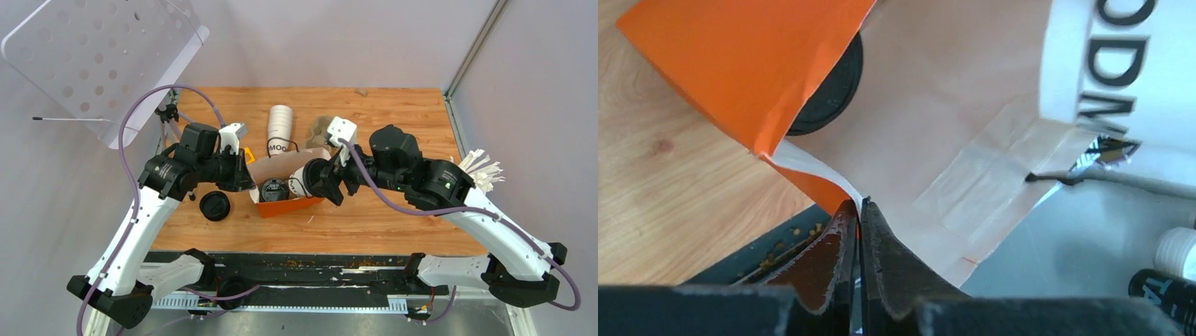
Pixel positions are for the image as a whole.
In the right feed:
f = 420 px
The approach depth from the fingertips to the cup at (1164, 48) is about 37 mm.
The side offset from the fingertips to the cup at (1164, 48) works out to 103 mm right.
